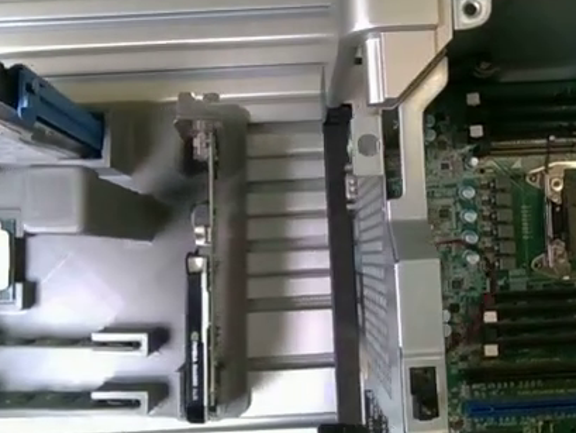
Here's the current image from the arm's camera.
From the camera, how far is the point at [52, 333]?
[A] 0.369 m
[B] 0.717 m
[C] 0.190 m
A
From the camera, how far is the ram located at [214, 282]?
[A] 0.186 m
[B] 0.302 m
B
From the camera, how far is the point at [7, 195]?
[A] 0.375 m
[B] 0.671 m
A
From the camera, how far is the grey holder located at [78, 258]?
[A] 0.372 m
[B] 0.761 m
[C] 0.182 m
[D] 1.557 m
A
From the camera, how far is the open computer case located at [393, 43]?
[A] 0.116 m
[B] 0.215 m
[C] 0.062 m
B
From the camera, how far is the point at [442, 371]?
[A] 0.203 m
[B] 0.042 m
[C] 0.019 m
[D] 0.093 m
A
